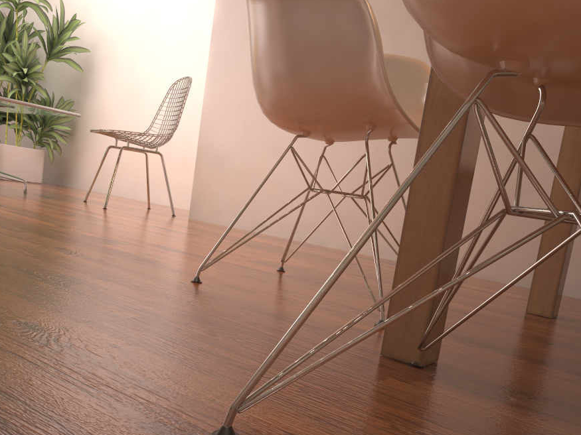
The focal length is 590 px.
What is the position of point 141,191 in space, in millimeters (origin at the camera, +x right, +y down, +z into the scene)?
(-1290, -218, 5072)

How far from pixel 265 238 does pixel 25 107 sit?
6.05ft

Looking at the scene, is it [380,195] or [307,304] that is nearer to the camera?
[307,304]

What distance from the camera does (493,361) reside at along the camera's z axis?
108cm

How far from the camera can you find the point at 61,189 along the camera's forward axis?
4917 millimetres

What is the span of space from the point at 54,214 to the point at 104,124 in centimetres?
291

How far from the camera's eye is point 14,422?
535 mm

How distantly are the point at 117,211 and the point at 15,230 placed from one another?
1.54 meters

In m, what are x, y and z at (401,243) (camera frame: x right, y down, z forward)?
(0.19, 0.04, 0.99)

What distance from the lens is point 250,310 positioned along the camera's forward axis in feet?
3.99

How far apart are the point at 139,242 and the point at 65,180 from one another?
158 inches

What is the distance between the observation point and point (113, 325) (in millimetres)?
932

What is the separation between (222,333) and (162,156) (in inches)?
114

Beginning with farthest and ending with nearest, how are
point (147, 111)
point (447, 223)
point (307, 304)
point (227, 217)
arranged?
point (147, 111), point (227, 217), point (307, 304), point (447, 223)

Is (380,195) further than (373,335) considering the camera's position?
Yes

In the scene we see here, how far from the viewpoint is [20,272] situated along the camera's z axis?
125 centimetres

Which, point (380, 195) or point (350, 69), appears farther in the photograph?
point (380, 195)

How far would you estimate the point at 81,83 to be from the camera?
18.5 feet

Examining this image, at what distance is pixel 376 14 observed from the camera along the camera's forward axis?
3015mm

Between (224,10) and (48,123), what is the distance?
2630mm

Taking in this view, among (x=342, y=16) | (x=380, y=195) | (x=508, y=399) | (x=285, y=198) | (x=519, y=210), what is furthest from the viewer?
(x=285, y=198)

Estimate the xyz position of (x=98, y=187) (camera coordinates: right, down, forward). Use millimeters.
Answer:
(-1773, -271, 5422)

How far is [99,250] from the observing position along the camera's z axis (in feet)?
5.71
